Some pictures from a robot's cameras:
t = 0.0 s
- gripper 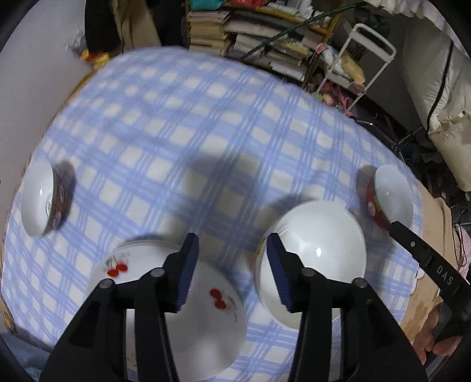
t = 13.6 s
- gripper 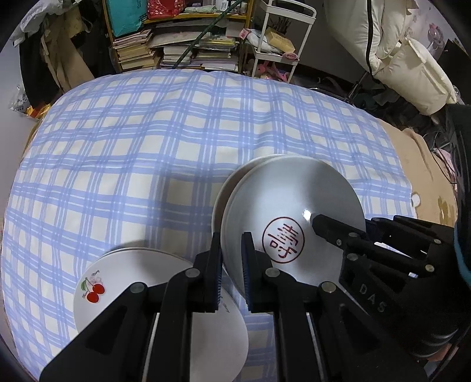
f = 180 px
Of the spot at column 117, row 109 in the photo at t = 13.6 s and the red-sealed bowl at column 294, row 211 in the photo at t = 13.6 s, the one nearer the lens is the red-sealed bowl at column 294, row 211 in the photo at t = 13.6 s.
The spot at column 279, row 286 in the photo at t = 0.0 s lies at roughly 3.2 inches from the camera.
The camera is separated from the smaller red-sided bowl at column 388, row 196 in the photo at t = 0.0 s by 9.7 inches.
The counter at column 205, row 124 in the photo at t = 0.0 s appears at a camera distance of 9.6 inches.
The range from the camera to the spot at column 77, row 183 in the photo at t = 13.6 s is 7.2 inches.
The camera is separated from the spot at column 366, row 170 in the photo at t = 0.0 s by 10.4 inches.
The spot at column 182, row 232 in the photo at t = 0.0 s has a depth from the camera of 7.9 inches.
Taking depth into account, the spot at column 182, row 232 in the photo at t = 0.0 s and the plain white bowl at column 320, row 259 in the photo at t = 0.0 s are 7.0 inches apart.
